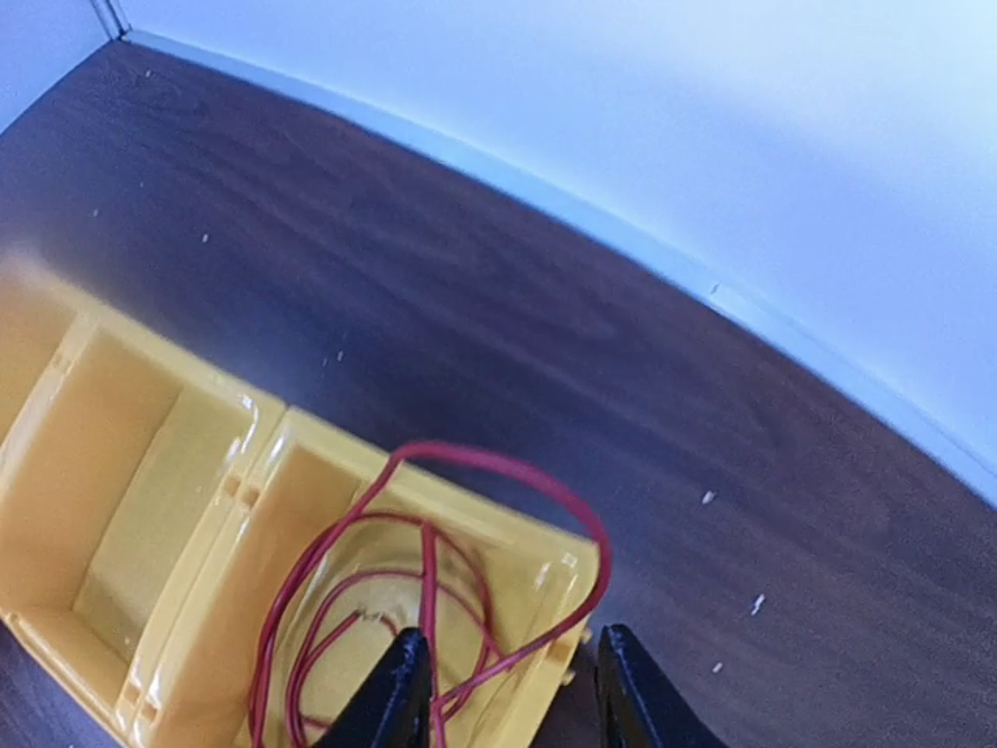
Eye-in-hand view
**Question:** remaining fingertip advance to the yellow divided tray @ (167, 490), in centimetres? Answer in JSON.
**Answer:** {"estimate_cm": 12.5}

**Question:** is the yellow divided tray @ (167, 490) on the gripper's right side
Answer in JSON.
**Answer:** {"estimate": false}

